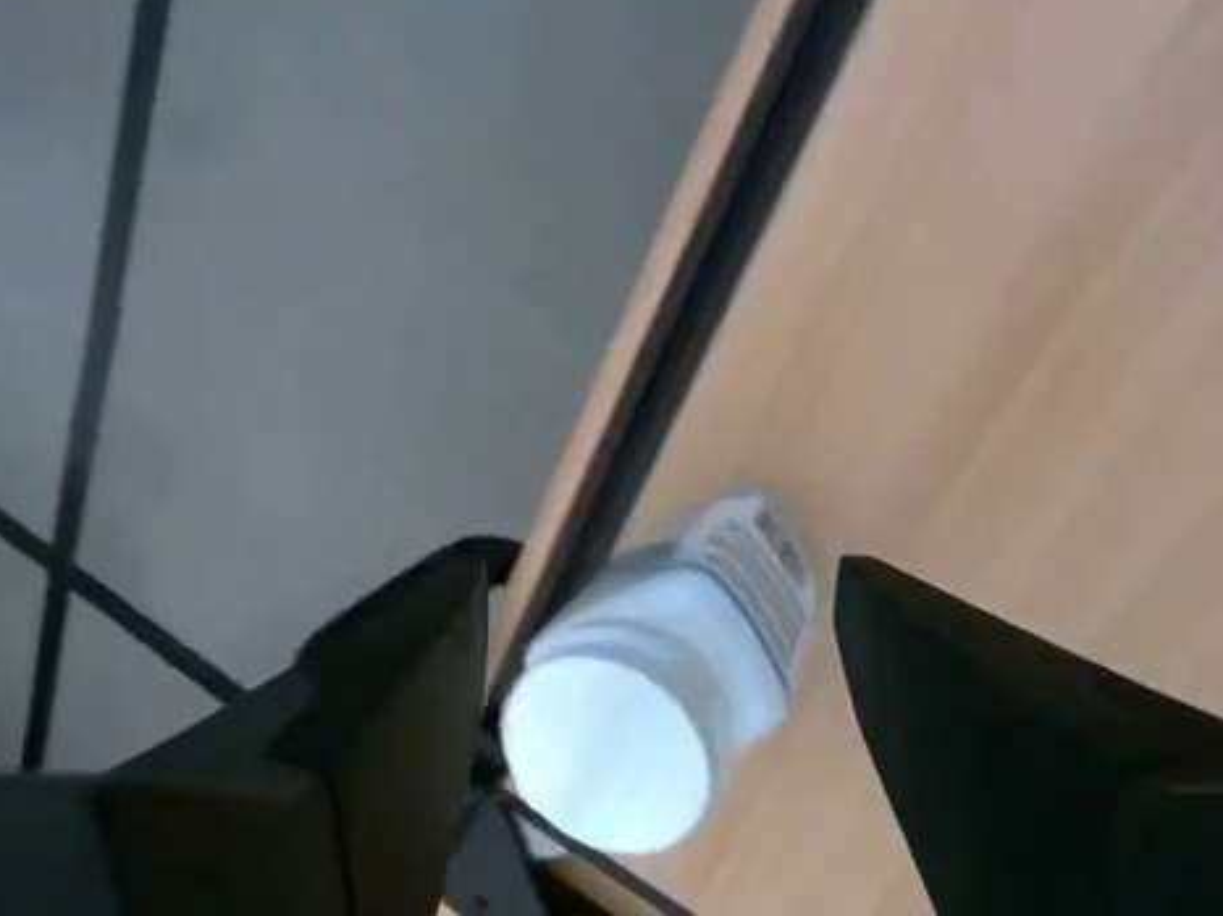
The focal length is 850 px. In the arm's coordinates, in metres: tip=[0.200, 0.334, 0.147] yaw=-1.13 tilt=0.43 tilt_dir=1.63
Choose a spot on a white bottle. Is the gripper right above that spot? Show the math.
White bottle: pixel (652, 691)
Going straight down, the gripper lands at: (792, 455)
Offset right in the image ≈ -0.009 m
Offset up in the image ≈ -0.026 m
Image right, in the arm's axes = (cos(yaw), sin(yaw)) = (cos(-1.13), sin(-1.13)) = (0.427, -0.904)
Image up, in the arm's axes = (-sin(yaw), cos(yaw)) = (0.904, 0.427)
Move = offset right · image right + offset up · image up = -0.009 · (0.427, -0.904) + (-0.026) · (0.904, 0.427) = (-0.027, -0.003) m
New position = tip + move = (0.200, 0.334) + (-0.027, -0.003) = (0.173, 0.331) m
Length of the move = √((-0.027)² + (-0.003)²) = 0.027 m
Lined up (within 0.02 m)? 0.027 ≥ 0.02, so no
